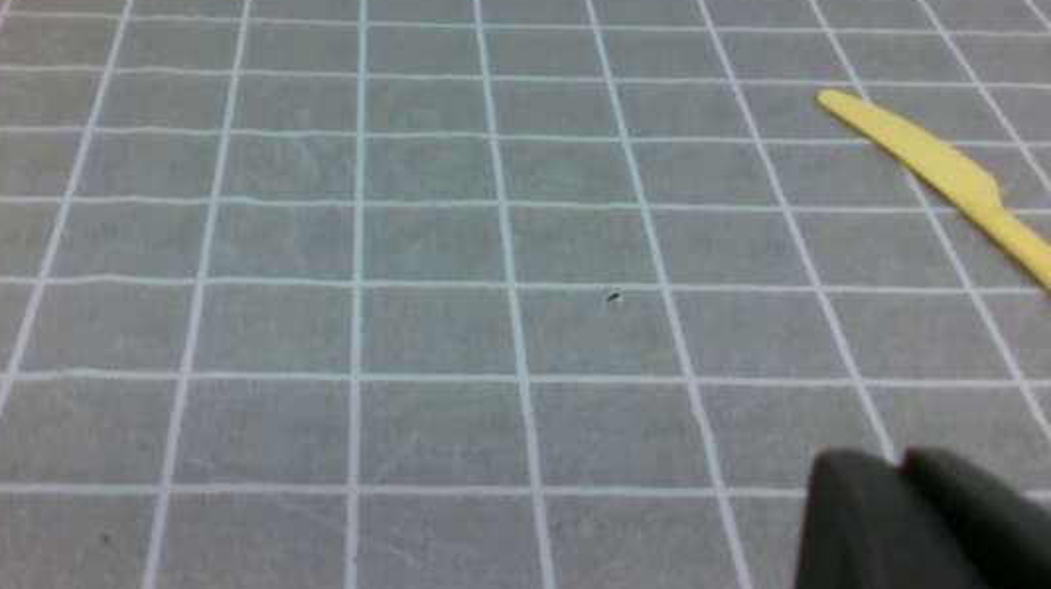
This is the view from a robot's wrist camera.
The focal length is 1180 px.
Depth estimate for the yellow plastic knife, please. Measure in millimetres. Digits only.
416
